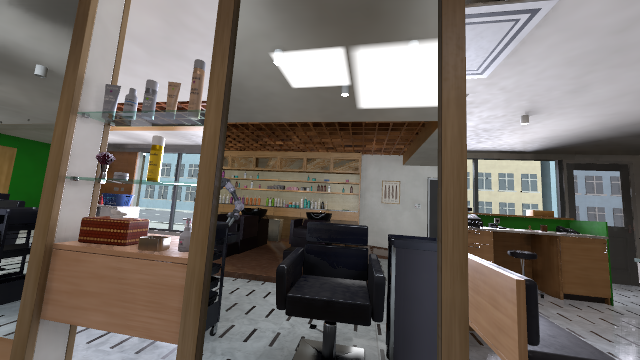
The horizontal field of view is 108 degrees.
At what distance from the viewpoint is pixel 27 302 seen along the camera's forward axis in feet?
3.60

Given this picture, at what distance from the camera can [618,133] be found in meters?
3.40

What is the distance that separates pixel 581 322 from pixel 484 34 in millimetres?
3186

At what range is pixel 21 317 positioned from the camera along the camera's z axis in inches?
43.05

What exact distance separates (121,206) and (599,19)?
7.38 m

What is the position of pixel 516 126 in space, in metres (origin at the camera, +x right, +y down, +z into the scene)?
(2.813, -0.766, 3.367)

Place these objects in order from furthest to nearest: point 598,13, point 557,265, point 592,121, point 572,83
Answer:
point 557,265 > point 592,121 > point 572,83 > point 598,13

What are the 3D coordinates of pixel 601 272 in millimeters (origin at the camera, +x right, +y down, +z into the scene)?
(3797, 1248, 3172)

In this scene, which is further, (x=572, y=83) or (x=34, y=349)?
(x=572, y=83)

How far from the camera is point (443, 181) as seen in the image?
84.2cm

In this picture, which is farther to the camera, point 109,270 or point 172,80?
point 172,80

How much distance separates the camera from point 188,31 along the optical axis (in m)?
1.85

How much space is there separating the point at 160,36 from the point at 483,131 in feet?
13.87

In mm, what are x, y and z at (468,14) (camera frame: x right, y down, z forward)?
(953, -1062, 1509)

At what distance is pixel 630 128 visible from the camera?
319.9 cm

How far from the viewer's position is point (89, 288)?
3.552ft

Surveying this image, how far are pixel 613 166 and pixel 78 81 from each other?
756.8 cm

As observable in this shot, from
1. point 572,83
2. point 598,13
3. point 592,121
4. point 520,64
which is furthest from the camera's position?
point 592,121

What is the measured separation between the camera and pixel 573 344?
3.959ft

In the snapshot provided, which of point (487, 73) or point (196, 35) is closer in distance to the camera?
point (196, 35)

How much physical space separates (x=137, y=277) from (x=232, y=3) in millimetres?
1322

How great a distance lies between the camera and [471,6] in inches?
57.24

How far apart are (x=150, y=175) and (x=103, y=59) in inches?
30.71
